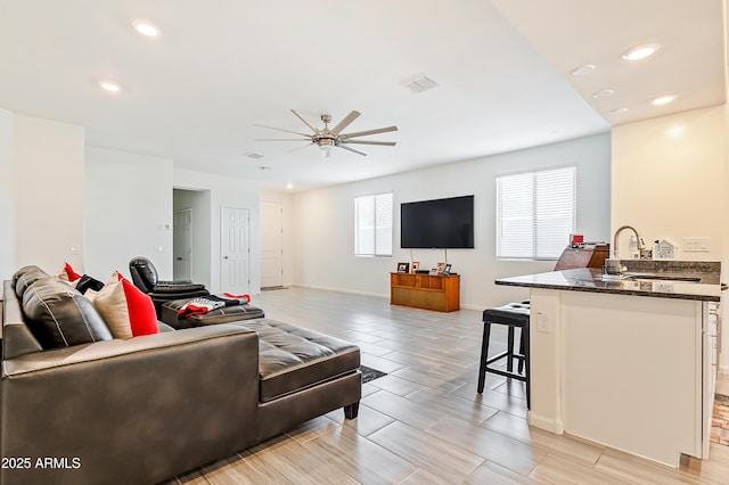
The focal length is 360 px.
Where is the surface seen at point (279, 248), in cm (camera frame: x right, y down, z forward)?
(-238, 18, 1009)

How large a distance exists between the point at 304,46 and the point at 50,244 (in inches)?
164

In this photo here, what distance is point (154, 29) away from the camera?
2523mm

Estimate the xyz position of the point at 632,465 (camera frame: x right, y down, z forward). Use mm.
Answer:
(1380, 1146, 1854)

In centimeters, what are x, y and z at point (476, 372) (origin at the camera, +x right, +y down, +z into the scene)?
(99, 115, 318)

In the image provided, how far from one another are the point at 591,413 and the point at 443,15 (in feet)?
8.56

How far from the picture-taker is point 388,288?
311 inches

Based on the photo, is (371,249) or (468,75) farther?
(371,249)

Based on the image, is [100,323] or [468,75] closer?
[100,323]

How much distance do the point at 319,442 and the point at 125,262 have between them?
5.44m

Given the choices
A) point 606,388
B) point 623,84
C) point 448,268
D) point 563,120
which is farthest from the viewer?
point 448,268

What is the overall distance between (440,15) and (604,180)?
12.7 feet

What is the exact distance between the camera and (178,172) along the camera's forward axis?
23.6 feet

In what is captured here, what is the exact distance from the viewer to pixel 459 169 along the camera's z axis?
6609mm

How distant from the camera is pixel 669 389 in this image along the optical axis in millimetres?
1847

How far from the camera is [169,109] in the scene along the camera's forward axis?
4.07 metres

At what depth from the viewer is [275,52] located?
112 inches

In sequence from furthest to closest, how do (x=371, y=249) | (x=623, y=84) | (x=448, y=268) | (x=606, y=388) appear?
(x=371, y=249)
(x=448, y=268)
(x=623, y=84)
(x=606, y=388)

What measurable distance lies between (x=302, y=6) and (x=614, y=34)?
185 cm

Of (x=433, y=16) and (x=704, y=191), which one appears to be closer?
(x=433, y=16)

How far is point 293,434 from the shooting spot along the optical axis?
2174mm

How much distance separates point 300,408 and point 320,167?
5.52 m

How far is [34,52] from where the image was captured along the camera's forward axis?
113 inches
